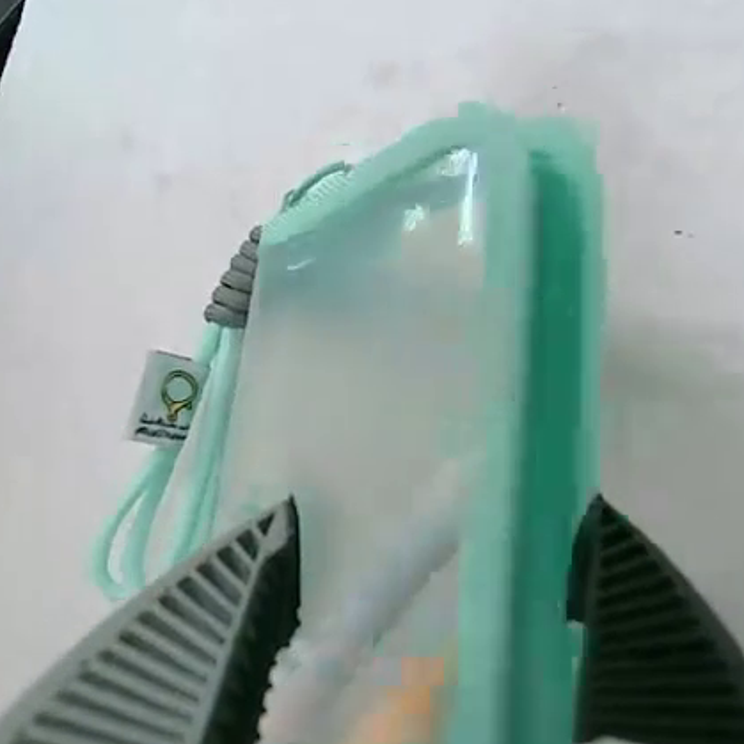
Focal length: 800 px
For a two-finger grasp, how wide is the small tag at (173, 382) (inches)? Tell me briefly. The physical width of the small tag at (173, 382) comes out to 0.7 in.
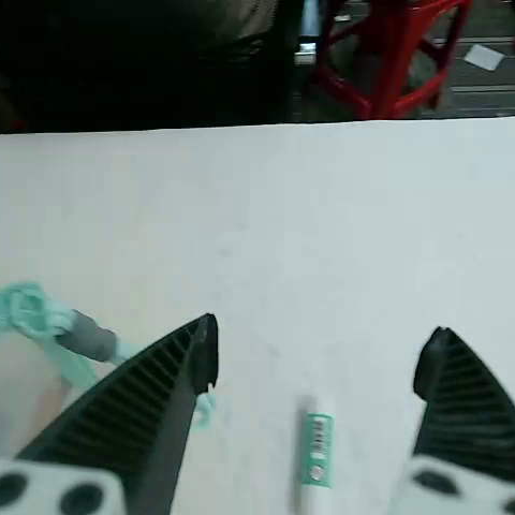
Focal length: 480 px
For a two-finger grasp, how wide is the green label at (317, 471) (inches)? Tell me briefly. The physical width of the green label at (317, 471) comes out to 0.7 in.
